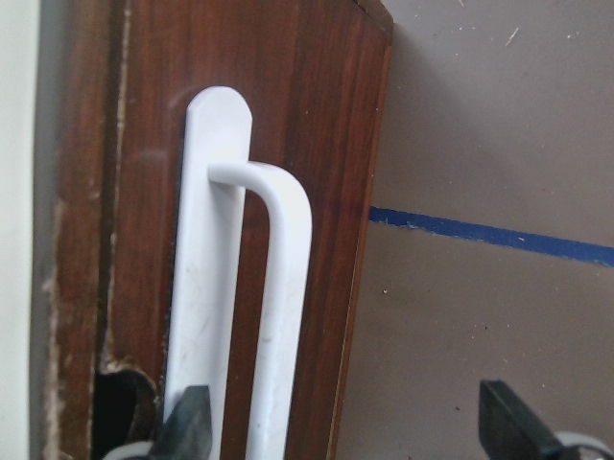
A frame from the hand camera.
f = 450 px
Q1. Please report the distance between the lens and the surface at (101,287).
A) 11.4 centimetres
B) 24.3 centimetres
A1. A)

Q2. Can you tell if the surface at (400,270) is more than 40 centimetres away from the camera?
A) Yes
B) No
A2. B)

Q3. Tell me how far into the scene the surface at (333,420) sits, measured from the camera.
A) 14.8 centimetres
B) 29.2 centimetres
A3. B)

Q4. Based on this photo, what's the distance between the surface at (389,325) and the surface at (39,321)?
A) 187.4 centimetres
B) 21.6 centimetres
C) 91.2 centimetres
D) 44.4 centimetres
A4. B)

